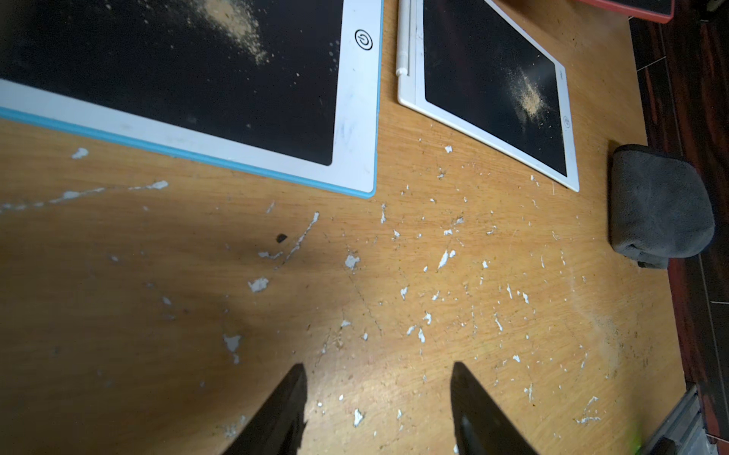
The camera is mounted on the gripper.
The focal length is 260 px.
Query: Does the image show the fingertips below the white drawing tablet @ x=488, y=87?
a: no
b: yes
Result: b
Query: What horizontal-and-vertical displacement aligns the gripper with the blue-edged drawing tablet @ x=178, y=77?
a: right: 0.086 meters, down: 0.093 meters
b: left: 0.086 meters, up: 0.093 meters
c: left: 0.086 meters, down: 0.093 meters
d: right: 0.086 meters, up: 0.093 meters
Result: b
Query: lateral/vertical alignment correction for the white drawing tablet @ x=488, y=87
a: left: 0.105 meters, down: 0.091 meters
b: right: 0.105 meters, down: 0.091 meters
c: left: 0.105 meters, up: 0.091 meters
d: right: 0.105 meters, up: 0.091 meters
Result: d
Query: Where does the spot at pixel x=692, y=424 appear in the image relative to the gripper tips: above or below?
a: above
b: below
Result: b
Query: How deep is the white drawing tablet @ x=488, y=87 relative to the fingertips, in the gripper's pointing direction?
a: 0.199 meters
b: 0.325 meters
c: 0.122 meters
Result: a
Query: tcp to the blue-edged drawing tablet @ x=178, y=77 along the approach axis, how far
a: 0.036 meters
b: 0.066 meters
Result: b
